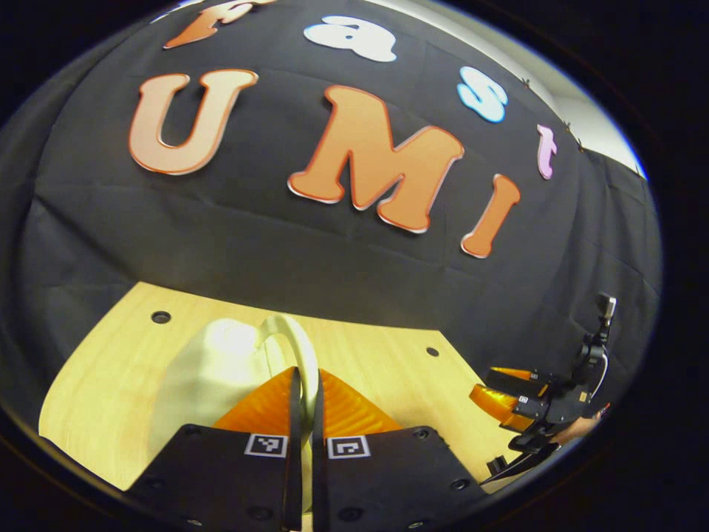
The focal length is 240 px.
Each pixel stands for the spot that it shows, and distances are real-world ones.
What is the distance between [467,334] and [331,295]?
0.633m

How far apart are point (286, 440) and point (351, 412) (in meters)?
0.036

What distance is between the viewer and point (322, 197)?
527 mm

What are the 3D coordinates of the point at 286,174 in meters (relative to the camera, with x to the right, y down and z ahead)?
(-0.144, -0.238, 0.480)

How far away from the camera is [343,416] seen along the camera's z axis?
0.272 feet

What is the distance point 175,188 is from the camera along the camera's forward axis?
42.9 centimetres

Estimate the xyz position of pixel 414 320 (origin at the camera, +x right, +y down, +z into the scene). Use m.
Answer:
(0.218, 0.213, 0.798)

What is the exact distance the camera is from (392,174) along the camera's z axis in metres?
0.527

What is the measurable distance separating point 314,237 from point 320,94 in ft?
1.339

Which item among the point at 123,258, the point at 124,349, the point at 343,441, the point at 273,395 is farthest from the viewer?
the point at 123,258

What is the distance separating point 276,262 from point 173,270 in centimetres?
32.0

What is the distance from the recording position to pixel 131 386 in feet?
0.814

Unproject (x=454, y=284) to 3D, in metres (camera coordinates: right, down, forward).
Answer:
(0.344, 0.069, 0.753)

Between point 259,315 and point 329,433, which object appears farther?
point 259,315

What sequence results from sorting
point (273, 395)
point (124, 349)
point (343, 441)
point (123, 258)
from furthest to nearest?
point (123, 258) → point (124, 349) → point (273, 395) → point (343, 441)

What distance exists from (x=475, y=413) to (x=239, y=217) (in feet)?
3.165

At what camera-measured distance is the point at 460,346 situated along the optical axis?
91.8cm

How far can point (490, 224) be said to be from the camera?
0.659 metres

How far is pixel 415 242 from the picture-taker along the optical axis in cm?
64.4

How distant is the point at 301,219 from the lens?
55.4 cm

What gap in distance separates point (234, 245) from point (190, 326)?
294mm

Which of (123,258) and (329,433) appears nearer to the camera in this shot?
(329,433)

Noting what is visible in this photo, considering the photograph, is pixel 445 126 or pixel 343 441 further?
pixel 445 126
